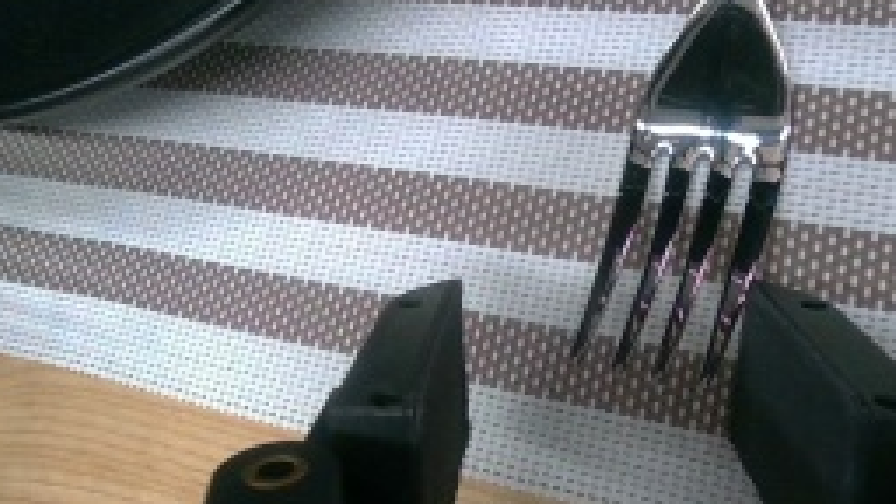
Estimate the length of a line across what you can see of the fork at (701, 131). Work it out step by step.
True size ≈ 2.3 cm
Endpoints: (639, 114), (784, 154)
Apparent size = √((784 - 639)² + (154 - 114)²) = 150 px
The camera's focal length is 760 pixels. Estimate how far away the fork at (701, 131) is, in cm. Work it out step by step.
Distance from the camera = focal length × true size / apparent size = 760 × 2.3 / 150 = 11.7 cm
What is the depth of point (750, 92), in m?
0.115
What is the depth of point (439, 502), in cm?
8.1
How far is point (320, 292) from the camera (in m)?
0.134
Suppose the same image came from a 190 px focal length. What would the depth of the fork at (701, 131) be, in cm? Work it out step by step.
Distance from the camera = focal length × true size / apparent size = 190 × 2.3 / 150 = 2.9 cm
